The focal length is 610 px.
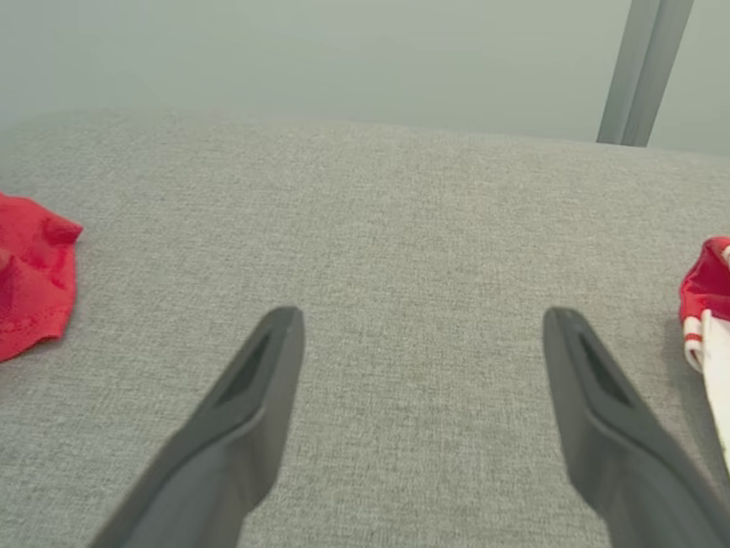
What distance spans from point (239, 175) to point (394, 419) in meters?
0.205

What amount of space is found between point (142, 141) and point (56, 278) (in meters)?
0.168

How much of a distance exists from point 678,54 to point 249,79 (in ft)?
1.711

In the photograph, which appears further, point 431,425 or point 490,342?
point 490,342

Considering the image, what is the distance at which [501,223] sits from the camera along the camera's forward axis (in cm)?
32.1

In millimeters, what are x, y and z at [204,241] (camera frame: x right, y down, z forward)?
(-78, -16, 301)

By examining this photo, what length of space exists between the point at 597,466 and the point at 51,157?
40.2 cm

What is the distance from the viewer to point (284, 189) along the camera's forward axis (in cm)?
34.8

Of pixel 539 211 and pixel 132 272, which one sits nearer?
pixel 132 272

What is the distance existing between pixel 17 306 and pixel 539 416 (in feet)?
0.695

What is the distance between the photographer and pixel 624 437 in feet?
0.242

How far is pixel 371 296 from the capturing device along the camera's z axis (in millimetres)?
267

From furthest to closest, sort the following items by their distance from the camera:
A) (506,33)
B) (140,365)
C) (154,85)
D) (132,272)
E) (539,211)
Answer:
1. (154,85)
2. (506,33)
3. (539,211)
4. (132,272)
5. (140,365)

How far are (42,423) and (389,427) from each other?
0.122 m

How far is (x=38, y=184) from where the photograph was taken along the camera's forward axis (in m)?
0.360

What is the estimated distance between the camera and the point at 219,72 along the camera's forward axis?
30.26 inches

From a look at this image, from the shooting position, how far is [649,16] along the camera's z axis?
0.664 meters

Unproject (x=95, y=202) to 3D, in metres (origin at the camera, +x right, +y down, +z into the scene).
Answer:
(-0.147, -0.039, 0.336)

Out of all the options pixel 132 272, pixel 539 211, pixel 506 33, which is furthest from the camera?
pixel 506 33

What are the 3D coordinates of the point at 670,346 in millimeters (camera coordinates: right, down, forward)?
(129, 31, 243)

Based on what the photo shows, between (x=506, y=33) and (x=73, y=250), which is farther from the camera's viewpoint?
(x=506, y=33)

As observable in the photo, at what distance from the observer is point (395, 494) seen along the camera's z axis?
7.54 inches

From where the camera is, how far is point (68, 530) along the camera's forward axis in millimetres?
183
